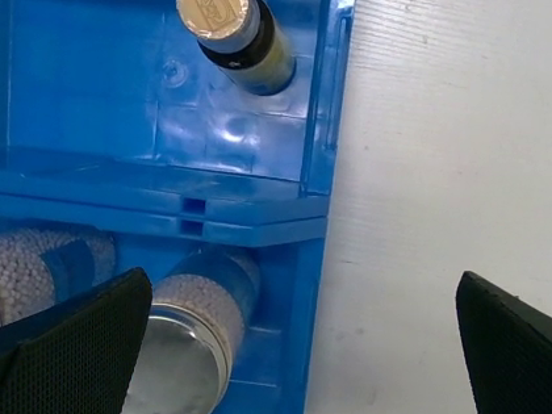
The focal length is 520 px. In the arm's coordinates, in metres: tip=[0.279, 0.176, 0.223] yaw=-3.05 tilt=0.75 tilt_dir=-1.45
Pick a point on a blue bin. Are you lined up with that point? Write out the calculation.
Blue bin: at (65, 100)
Going straight down, the gripper lands at: (318, 219)
Error right in the picture ≈ -0.175 m
Error up in the picture ≈ 0.071 m
Picture right, in the arm's axes = (cos(yaw), sin(yaw)) = (cos(-3.05), sin(-3.05)) = (-0.996, -0.091)
Picture up, in the arm's axes = (-sin(yaw), cos(yaw)) = (0.091, -0.996)
Move = error right · picture right + error up · picture up = -0.175 · (-0.996, -0.091) + 0.071 · (0.091, -0.996) = (0.181, -0.055) m
New position = tip + move = (0.279, 0.176) + (0.181, -0.055) = (0.460, 0.121) m
Length of the move = √(0.181² + (-0.055)²) = 0.189 m
Lined up (within 0.02 m)? 0.189 ≥ 0.02, so no
